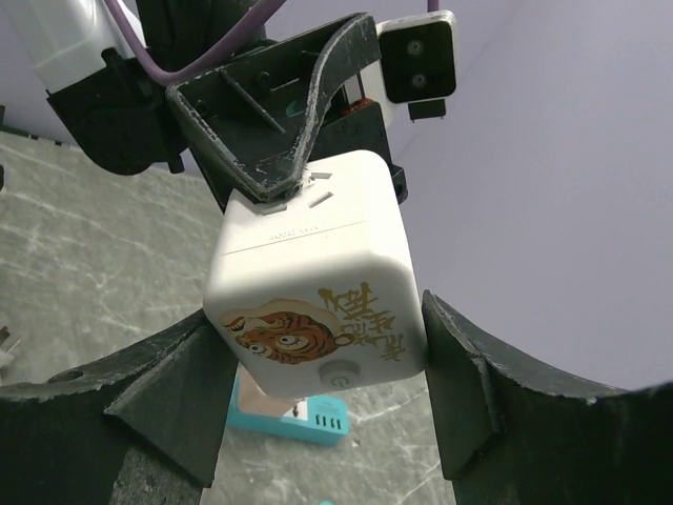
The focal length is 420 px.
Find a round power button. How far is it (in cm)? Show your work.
Position in the image: (340, 376)
Edges: (320, 375), (360, 375)
Size in the image = 360 − 320 = 40 px
Real size ≈ 1.2 cm
Depth = focal length × real size / size in the image = 420 × 1.2 / 40 = 12.6 cm
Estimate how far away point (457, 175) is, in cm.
84.5
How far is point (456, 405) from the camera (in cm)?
9.7
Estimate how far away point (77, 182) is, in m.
0.581
